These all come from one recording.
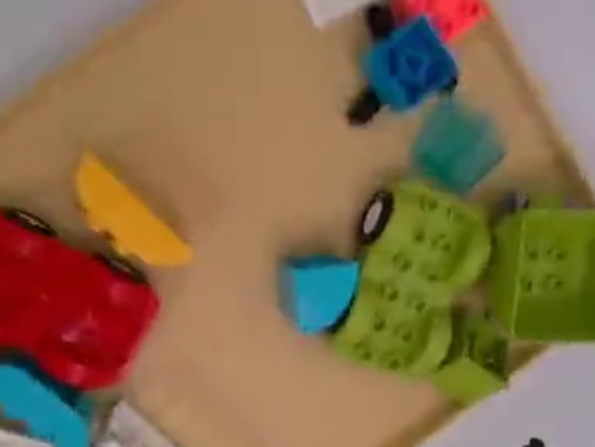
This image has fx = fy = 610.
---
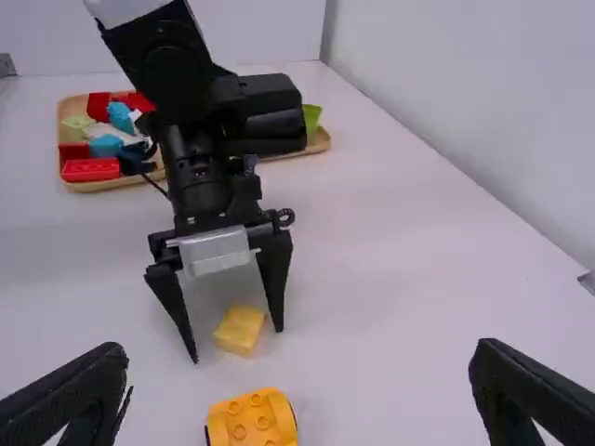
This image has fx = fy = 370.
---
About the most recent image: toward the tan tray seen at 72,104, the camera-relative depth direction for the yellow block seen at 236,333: farther
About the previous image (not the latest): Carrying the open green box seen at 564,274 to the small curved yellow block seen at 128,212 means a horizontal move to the left in the frame.
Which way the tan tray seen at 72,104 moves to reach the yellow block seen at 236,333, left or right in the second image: right.
